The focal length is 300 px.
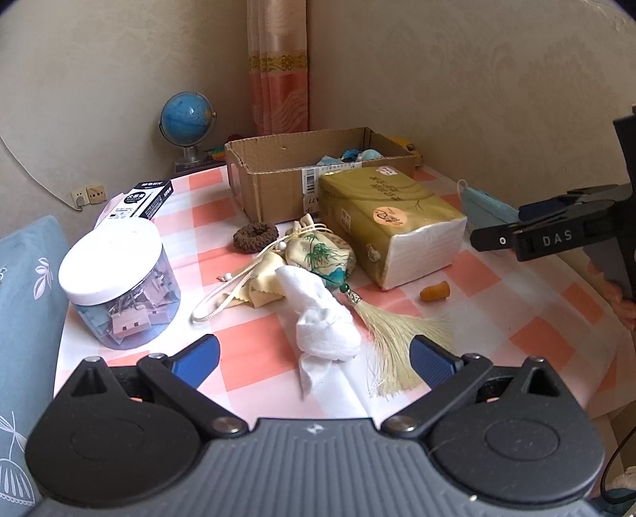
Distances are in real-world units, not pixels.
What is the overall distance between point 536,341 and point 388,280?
0.150 meters

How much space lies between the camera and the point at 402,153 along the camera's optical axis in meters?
0.378

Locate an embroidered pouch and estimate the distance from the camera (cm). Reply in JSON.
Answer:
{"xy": [318, 253], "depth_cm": 24.4}

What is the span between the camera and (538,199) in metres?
0.318

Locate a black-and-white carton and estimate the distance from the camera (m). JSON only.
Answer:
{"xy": [147, 199], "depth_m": 0.366}

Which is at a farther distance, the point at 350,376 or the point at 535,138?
the point at 535,138

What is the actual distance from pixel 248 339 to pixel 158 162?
1190mm

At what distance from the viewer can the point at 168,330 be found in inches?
8.84

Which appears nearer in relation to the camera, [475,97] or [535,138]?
[535,138]

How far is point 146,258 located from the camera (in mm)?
197

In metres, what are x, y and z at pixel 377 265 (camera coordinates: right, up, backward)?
(0.053, 0.002, -0.251)

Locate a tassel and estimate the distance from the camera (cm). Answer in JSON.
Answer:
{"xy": [394, 330], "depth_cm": 22.1}

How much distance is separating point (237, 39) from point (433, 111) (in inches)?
38.23

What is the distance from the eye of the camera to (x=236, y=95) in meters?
1.082

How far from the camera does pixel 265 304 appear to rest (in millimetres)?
246

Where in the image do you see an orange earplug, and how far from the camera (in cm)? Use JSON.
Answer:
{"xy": [435, 292], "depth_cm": 24.2}

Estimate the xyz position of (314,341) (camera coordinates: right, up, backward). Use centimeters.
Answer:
(0.0, -4.7, -18.6)

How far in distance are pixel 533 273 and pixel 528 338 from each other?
10.5cm

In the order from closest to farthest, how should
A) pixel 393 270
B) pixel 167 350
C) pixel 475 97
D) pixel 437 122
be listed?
1. pixel 167 350
2. pixel 393 270
3. pixel 475 97
4. pixel 437 122

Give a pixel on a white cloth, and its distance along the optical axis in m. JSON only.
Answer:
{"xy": [322, 318], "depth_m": 0.191}

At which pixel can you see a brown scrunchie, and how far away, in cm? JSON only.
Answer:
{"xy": [254, 237], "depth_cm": 31.2}

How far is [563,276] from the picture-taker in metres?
0.264

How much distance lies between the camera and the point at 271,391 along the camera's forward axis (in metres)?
0.186
